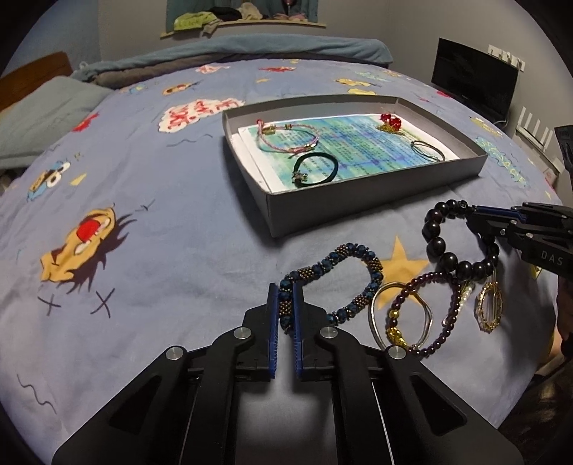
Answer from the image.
(1) Camera distance of pixel 333,229? In millimetres, please.
Solution: 145 millimetres
(2) Tell me if pixel 160,365 is farther away than pixel 351,123. Write 1 for yes and 0 for no.
Solution: 0
(3) Depth reading at pixel 385,105? In millimetres, please.
Solution: 296 millimetres
(4) Camera distance of pixel 160,165? In millimetres, please.
Solution: 205 millimetres
